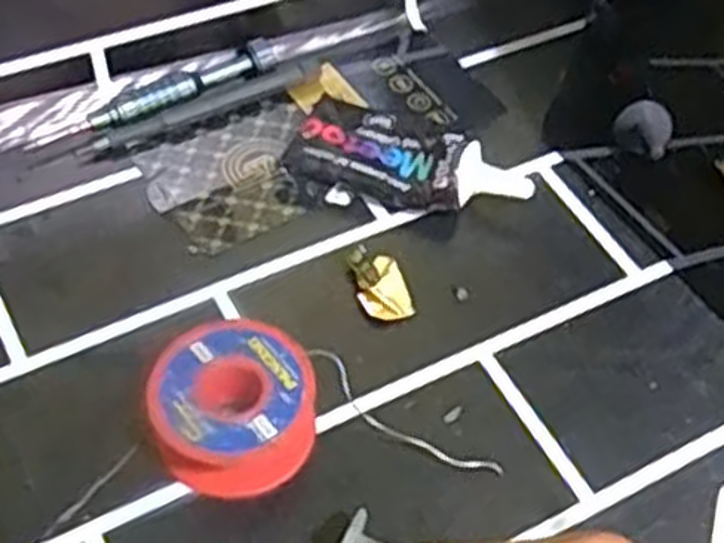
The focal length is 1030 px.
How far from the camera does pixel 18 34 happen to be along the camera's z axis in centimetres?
41.1

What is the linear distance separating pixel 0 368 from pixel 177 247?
8.0 cm

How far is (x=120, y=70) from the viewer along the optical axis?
0.446 m

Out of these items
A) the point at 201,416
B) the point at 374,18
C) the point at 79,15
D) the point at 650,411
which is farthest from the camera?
the point at 374,18

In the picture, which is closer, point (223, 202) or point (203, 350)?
point (203, 350)

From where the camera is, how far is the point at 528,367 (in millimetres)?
382

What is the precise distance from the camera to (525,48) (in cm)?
49.2

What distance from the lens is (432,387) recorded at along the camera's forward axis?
37.4 cm

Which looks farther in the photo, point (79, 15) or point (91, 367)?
point (79, 15)

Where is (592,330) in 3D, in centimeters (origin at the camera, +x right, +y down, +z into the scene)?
(8.9, 2.3, 39.2)

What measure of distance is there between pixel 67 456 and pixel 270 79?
0.626 feet

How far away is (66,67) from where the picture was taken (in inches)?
17.02

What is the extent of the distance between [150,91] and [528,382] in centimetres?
20.3

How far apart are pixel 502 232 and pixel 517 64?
4.14 inches

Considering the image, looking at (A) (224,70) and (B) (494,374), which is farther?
(A) (224,70)

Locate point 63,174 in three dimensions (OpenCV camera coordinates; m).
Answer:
(-0.123, -0.040, 0.425)

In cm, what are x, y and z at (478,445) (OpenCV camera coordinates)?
(4.1, 6.1, 35.8)

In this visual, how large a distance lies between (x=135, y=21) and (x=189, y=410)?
183mm

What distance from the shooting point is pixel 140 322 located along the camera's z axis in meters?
0.386

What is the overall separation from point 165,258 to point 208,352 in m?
0.067

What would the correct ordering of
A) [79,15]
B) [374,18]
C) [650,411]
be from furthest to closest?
[374,18]
[79,15]
[650,411]

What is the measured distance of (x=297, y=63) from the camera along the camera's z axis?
46.4 cm

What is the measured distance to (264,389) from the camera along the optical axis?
1.111 feet
